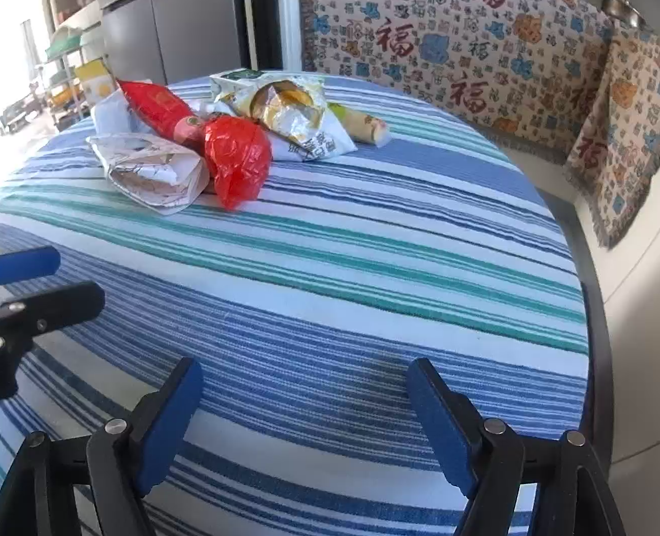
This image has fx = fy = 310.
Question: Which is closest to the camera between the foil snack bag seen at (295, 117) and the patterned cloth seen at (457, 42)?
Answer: The foil snack bag

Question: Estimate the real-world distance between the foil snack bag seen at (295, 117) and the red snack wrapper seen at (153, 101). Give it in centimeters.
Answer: 12.7 centimeters

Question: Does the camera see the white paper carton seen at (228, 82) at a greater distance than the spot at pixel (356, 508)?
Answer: Yes

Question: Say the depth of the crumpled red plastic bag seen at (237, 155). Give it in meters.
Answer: 0.155 meters

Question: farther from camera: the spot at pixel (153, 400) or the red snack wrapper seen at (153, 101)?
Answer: The red snack wrapper seen at (153, 101)

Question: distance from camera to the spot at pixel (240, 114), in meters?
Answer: 0.197 meters

